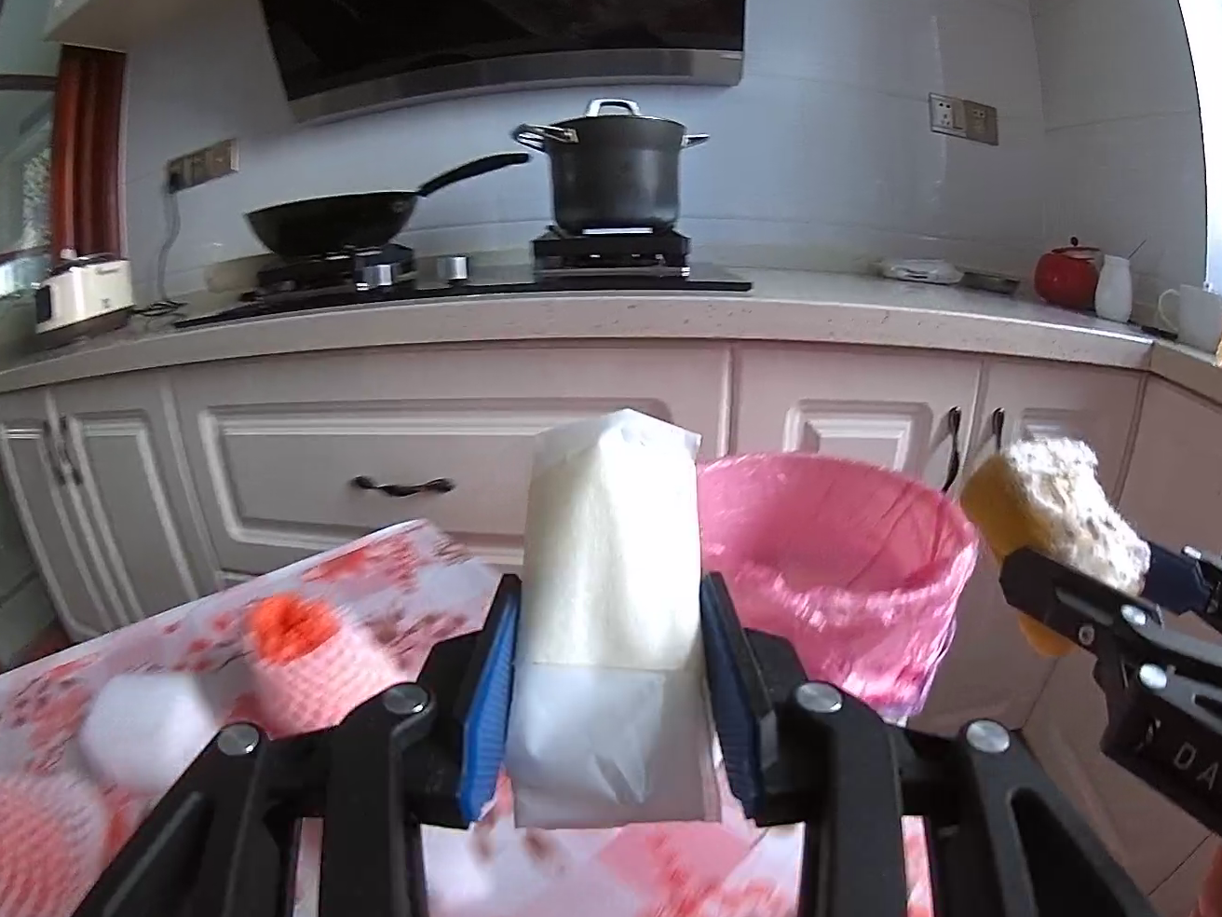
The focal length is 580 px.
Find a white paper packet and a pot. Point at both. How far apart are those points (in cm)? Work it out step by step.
White paper packet: pixel (613, 731), depth ≈ 9.8 cm
Pot: pixel (613, 167), depth ≈ 70.6 cm
Offset across the image ≈ 43.1 cm
Depth offset = 70.6 - 9.8 = 60.8 cm
Total distance = √(offset across the image² + depth offset²) = √(43.1² + 60.8²) = 74.5 cm
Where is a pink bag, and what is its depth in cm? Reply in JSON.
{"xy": [846, 558], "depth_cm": 50.5}
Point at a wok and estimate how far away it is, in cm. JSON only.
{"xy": [297, 230], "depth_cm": 74.3}
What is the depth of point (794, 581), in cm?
51.7
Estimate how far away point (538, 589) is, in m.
0.11
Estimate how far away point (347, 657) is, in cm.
28.1
